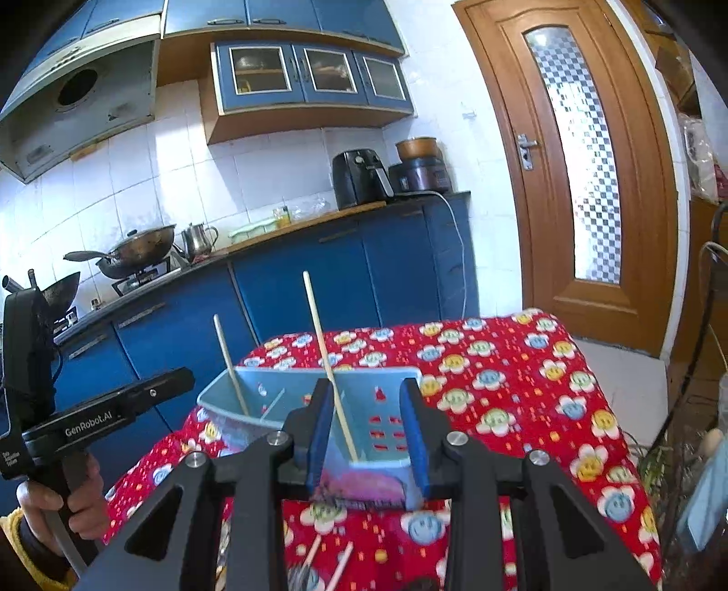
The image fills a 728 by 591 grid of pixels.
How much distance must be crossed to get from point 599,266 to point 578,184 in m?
0.397

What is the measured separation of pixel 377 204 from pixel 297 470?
1016mm

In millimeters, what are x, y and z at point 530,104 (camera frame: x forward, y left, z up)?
(848, -775, 991)

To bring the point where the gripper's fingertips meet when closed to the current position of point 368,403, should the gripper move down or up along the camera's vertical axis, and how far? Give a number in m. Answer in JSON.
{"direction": "down", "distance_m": 0.036}

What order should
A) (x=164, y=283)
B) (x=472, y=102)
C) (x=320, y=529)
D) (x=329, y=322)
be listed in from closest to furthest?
(x=320, y=529)
(x=164, y=283)
(x=329, y=322)
(x=472, y=102)

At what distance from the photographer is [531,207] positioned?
3.676 ft

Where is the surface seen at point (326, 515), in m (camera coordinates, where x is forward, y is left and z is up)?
(0.197, 0.033, -0.174)

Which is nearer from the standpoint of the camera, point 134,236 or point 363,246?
point 134,236

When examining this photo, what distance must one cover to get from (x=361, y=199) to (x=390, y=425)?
3.682 feet

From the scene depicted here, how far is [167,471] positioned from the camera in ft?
0.840

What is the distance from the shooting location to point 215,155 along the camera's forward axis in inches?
39.39

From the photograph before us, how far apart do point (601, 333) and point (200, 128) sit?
2191 mm

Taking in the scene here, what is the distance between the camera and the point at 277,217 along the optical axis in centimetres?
118.4

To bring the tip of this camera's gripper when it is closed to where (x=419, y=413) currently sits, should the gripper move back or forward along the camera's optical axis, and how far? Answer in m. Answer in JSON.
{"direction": "back", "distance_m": 0.035}

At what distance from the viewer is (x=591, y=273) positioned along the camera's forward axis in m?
1.017

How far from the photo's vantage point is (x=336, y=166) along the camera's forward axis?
3.920 ft

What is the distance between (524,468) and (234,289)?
793 mm

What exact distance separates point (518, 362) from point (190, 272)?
75.1cm

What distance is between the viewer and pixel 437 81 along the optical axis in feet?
3.635

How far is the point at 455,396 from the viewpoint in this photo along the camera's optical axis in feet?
0.986

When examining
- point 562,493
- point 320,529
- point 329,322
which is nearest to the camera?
point 562,493

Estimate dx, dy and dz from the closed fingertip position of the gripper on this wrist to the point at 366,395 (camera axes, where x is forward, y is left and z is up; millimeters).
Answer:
(92, 0, -28)

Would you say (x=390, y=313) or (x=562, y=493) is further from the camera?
(x=390, y=313)

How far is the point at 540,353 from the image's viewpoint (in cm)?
32.7

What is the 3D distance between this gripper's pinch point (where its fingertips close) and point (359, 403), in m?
0.104

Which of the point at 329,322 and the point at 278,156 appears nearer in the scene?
the point at 329,322

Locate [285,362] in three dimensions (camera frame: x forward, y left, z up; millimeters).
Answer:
(479, 141, -82)
